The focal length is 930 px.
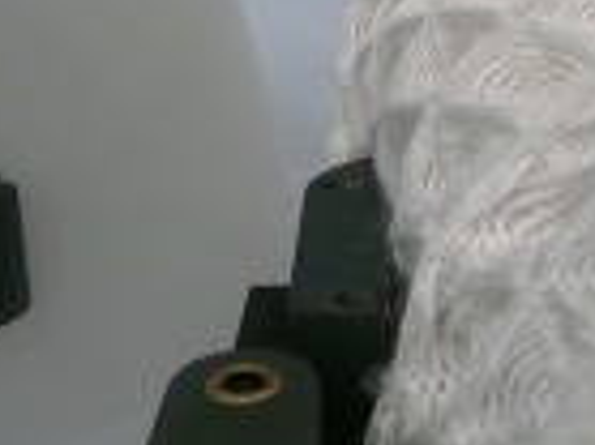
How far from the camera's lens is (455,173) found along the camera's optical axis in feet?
0.272

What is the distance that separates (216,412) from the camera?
2.81 inches

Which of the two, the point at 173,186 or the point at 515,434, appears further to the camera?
the point at 173,186

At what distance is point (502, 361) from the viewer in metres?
0.068

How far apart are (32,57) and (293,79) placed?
0.597 feet

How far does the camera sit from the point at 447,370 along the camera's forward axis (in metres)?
0.073

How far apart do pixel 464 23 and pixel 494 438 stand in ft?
0.138

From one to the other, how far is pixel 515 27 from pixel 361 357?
0.034 metres

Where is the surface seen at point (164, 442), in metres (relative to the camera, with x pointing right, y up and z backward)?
(-0.009, -0.016, -0.068)

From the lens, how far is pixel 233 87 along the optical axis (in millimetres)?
159

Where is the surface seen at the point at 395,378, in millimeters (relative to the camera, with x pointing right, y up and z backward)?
(8, -13, -78)

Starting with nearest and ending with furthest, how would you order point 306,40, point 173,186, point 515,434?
point 515,434
point 173,186
point 306,40

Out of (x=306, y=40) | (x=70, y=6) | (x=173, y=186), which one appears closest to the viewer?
(x=70, y=6)

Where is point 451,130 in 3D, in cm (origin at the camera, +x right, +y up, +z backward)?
(1.4, 0.9, -8.5)

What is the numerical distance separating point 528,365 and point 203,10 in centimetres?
9.8

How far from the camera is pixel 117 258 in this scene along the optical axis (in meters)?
0.155

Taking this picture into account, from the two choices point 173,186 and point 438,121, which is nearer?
point 438,121

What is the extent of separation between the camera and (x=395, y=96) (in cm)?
9.2

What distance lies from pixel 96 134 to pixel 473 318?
84mm

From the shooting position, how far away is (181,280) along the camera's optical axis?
163 millimetres

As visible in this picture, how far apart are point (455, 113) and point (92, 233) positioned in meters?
0.081

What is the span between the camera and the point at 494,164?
0.261 feet
